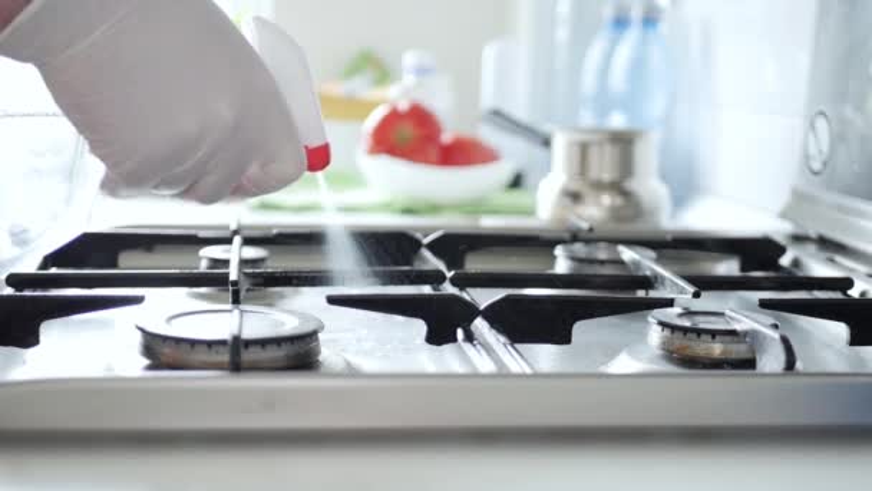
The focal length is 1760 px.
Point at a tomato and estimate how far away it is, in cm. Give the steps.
Location: (403, 132)
Edges: (365, 122), (438, 141)
Apparent size = √((438 - 365)² + (141 - 122)²) = 75 px
Real size ≈ 8.9 cm
Distance = focal length · real size / apparent size = 1760 · 8.9 / 75 = 208.9 cm
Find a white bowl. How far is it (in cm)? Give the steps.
Location: (435, 180)
Edges: (363, 175), (508, 184)
Apparent size = √((508 - 363)² + (184 - 175)²) = 145 px
Real size ≈ 16.5 cm
Distance = focal length · real size / apparent size = 1760 · 16.5 / 145 = 200.3 cm
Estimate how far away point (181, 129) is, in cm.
130.6
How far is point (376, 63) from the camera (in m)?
3.098
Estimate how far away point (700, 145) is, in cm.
203.4
